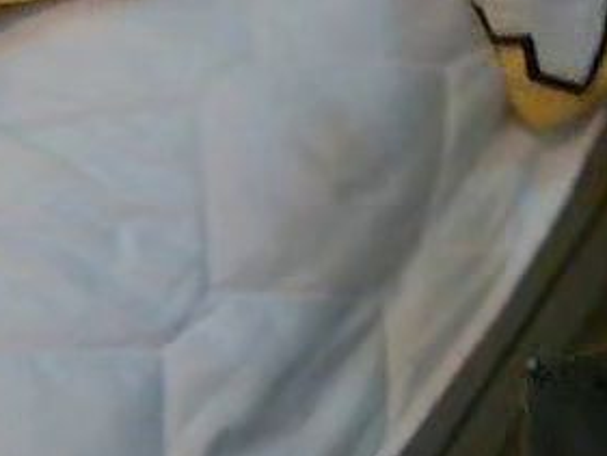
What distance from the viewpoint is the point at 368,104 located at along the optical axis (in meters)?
0.415

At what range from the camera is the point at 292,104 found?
0.404 m

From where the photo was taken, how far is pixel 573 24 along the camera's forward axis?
43.7cm

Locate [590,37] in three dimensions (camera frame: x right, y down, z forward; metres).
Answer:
(0.131, -0.087, 0.440)

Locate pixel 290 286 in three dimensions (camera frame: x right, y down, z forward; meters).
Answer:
(-0.006, 0.026, 0.387)

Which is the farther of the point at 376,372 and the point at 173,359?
the point at 376,372

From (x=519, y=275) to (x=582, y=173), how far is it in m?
0.071

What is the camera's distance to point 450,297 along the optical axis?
0.436 m

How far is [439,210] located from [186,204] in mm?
129

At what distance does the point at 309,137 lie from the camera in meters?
0.402

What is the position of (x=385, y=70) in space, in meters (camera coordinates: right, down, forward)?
(0.036, -0.072, 0.421)

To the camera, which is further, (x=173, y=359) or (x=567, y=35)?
(x=567, y=35)

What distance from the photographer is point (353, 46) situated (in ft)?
1.375

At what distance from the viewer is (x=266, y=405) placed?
0.370m

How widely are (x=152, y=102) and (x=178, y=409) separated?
141mm

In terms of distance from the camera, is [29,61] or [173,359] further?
[29,61]

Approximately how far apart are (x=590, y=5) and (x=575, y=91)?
3.9 centimetres

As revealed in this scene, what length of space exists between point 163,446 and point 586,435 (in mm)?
272

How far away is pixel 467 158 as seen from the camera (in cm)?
44.5

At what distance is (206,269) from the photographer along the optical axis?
0.372 meters

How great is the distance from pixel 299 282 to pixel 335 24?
123 millimetres
